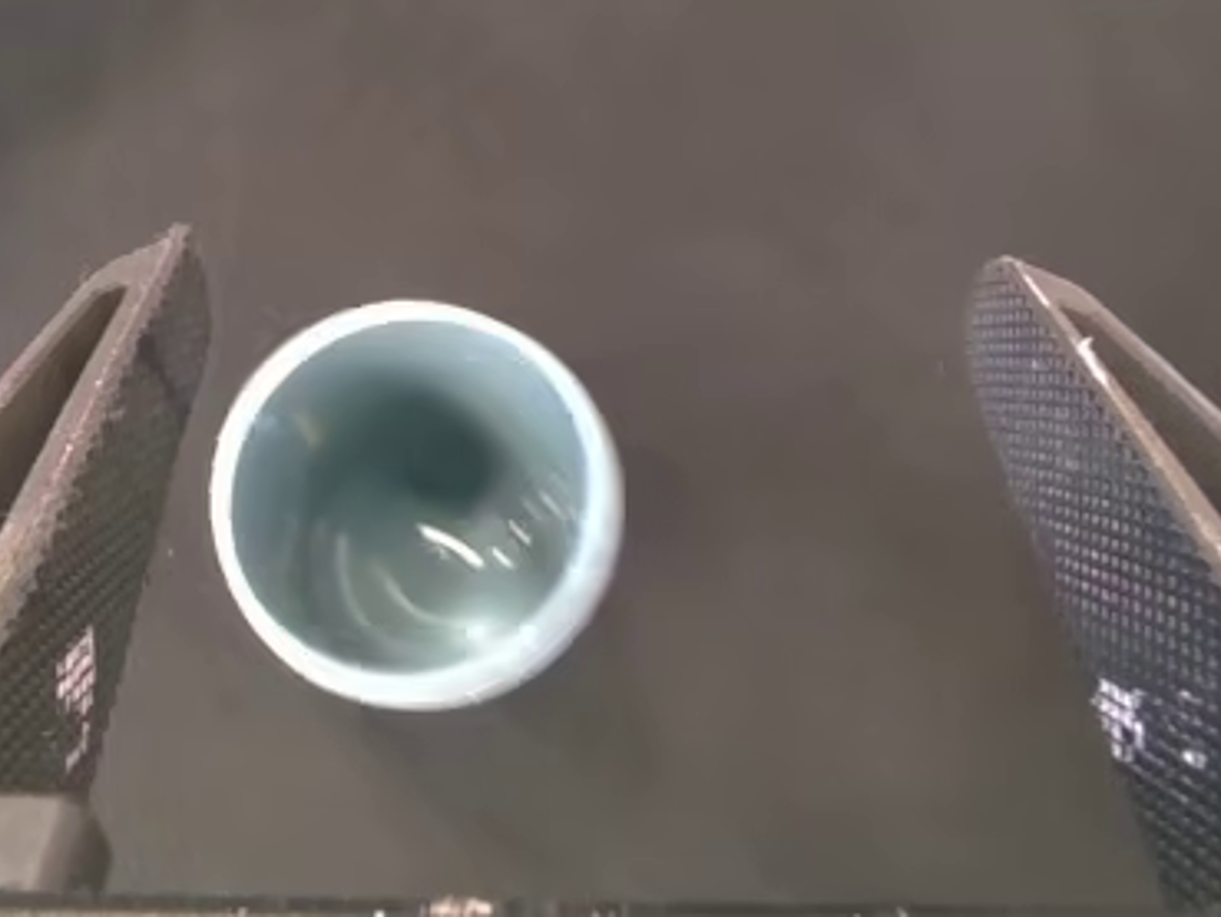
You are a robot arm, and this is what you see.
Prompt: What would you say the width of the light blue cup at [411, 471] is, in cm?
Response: around 7.4 cm

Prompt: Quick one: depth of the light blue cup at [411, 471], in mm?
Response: around 286 mm

